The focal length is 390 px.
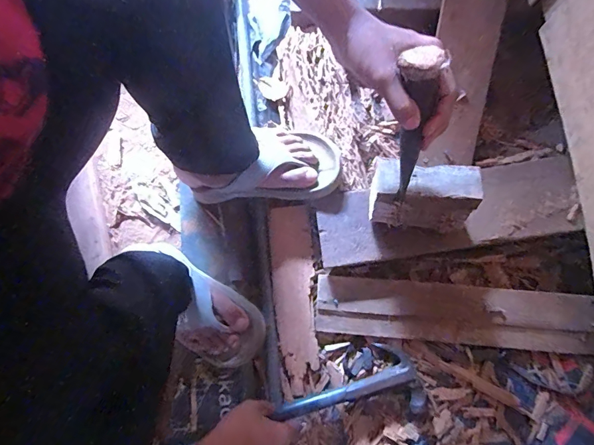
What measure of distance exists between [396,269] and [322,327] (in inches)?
6.09

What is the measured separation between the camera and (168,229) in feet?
2.414

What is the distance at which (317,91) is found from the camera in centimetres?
68.2

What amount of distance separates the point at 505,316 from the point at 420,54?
1.456 feet

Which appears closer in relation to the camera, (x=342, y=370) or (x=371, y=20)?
(x=371, y=20)

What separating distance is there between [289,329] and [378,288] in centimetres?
16.2

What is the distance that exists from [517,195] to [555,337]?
225 millimetres

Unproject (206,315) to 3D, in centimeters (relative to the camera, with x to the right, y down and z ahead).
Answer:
(-14.2, 14.6, 60.7)

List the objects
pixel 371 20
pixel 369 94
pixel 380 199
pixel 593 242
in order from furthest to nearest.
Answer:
1. pixel 369 94
2. pixel 593 242
3. pixel 380 199
4. pixel 371 20

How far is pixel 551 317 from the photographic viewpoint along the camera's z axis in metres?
0.601

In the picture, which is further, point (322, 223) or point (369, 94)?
point (369, 94)

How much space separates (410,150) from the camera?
429 millimetres

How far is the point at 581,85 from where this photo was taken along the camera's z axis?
0.568 m

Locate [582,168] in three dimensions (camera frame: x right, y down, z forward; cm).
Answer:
(42.2, -8.1, 57.9)

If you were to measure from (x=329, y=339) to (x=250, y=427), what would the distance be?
7.62 inches

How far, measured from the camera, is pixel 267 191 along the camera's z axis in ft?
2.140

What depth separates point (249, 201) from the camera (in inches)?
26.68

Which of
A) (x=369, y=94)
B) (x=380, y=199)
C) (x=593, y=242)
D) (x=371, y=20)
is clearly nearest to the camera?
(x=371, y=20)

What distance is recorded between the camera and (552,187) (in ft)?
1.991

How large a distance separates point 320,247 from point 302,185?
10.8 cm

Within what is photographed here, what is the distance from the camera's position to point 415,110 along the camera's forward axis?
373 mm

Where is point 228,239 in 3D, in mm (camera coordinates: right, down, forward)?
(-122, 31, 688)

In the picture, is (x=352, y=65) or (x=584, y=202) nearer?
(x=352, y=65)
